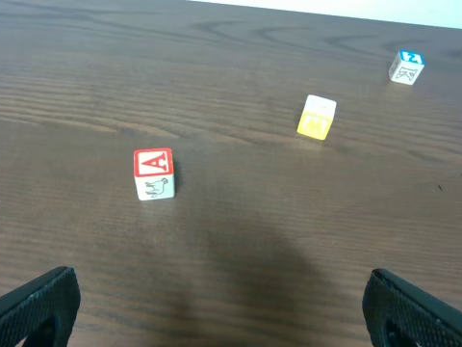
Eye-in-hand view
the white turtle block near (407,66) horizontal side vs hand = right
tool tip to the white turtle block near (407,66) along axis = 0.349 m
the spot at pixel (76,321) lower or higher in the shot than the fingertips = lower
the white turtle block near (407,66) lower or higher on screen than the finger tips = higher
